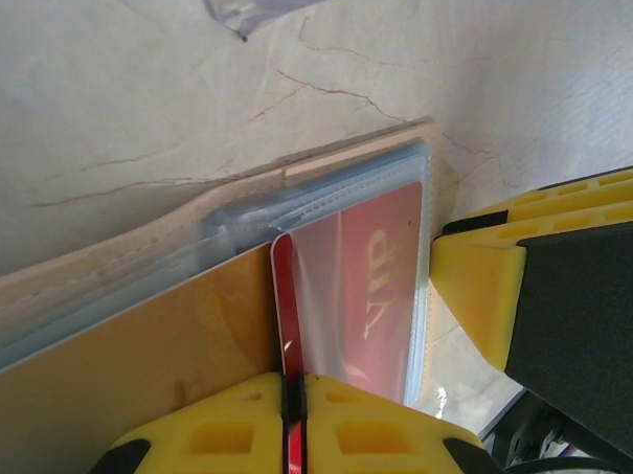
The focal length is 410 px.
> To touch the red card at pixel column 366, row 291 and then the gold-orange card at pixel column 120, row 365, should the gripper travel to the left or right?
left
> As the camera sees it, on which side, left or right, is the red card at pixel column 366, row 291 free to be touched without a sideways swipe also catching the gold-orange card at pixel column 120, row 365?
right
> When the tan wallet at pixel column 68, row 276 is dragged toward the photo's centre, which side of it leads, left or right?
right
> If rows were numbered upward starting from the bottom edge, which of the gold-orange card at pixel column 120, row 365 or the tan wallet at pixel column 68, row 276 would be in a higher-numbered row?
the tan wallet
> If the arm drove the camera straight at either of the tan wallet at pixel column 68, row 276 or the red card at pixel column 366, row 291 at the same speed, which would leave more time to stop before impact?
the red card
